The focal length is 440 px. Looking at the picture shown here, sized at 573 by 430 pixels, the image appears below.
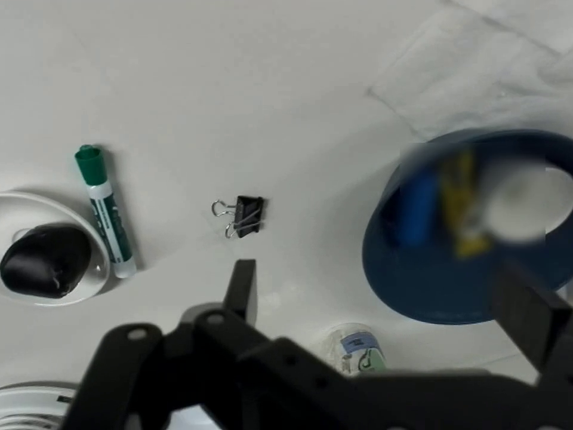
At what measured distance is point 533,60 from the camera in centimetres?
29.8

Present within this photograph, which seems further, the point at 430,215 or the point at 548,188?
the point at 430,215

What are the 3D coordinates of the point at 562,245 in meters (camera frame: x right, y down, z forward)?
(0.224, 0.025, 0.351)

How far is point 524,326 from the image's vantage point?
135mm

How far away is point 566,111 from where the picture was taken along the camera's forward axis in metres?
0.321

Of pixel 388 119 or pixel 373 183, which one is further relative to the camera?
pixel 373 183

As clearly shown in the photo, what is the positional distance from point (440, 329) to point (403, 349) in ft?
0.154

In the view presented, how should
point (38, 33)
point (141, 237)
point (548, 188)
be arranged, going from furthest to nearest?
point (141, 237)
point (548, 188)
point (38, 33)

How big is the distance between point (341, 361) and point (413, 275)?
129 millimetres

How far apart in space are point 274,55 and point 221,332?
225 mm

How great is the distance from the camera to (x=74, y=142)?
1.053ft

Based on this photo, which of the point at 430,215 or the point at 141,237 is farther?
the point at 141,237

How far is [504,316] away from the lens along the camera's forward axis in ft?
0.484

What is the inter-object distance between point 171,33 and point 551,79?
26.2 centimetres

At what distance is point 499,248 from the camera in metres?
0.374

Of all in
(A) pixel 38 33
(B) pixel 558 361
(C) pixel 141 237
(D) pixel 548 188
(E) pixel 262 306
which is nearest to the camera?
(B) pixel 558 361

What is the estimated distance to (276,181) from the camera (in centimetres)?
34.7

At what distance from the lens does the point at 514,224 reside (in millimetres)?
319

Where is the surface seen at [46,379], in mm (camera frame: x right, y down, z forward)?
(-262, 180, 484)

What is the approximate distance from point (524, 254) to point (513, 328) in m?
0.262

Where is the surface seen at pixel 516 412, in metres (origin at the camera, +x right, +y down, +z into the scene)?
(0.044, 0.038, 0.083)

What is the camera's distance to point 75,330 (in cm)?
43.9

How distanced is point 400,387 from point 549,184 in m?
0.270
